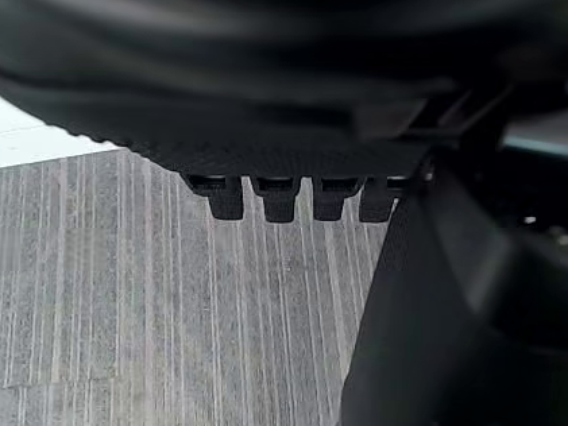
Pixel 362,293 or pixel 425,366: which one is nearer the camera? Pixel 425,366
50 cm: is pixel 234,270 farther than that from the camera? Yes
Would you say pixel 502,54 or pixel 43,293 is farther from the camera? Pixel 43,293
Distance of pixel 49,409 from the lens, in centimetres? Roughly 61.8 cm
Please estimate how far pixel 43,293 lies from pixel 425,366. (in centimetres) Roughly 78.6 cm
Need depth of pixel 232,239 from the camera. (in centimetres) Roughly 67.6 cm
